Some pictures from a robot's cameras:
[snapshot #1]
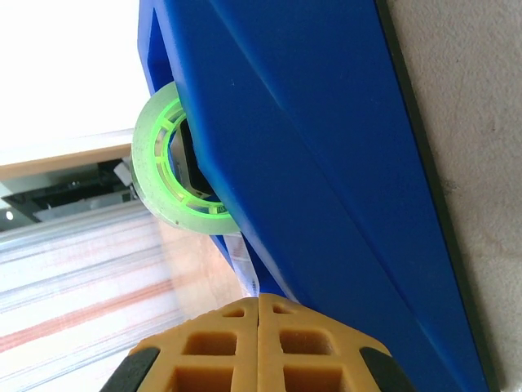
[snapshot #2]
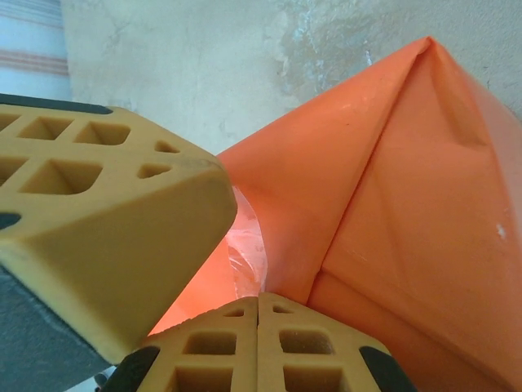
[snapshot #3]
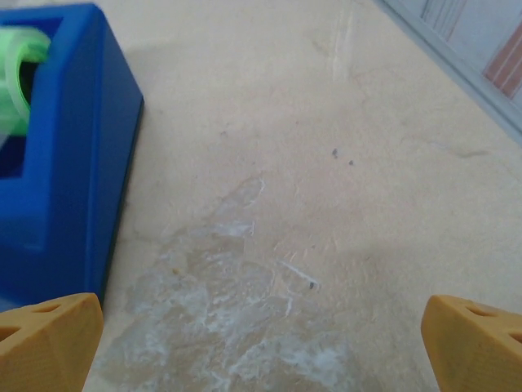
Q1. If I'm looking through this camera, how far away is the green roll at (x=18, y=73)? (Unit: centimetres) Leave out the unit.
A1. 12

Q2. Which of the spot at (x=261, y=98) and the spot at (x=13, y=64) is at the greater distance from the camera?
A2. spot at (x=261, y=98)

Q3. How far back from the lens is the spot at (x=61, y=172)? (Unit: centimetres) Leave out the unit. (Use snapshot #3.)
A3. 13

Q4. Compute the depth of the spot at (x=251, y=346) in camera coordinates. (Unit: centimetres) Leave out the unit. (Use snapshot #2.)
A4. 6

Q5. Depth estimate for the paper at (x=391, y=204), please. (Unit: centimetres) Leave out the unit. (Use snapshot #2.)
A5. 6

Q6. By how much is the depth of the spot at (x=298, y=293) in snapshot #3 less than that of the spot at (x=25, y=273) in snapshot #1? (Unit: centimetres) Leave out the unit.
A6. 67

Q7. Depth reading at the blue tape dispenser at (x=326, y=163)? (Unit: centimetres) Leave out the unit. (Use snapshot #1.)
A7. 8

